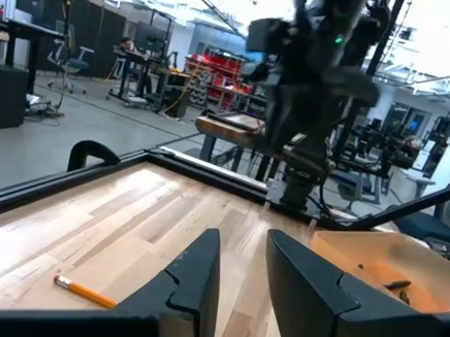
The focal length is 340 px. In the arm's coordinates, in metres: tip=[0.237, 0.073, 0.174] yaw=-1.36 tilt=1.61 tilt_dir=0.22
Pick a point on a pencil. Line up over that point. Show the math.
Pencil: pixel (63, 281)
Going straight down, the gripper lands: below the image
Error right in the image ~ -0.125 m
Error up in the image ~ 0.200 m
Image right, in the arm's axes = (cos(yaw), sin(yaw)) = (cos(-1.36), sin(-1.36)) = (0.209, -0.978)
Image up, in the arm's axes = (-sin(yaw), cos(yaw)) = (0.978, 0.209)
Move = error right * image right + error up * image up = -0.125 * (0.209, -0.978) + 0.200 * (0.978, 0.209) = (0.169, 0.164) m
Goal = tip + move = (0.237, 0.073) + (0.169, 0.164) = (0.406, 0.237) m
Length of the move = sqrt(0.169**2 + 0.164**2) = 0.235 m
Lined up already (within 0.02 m)? 0.235 >= 0.02, so no
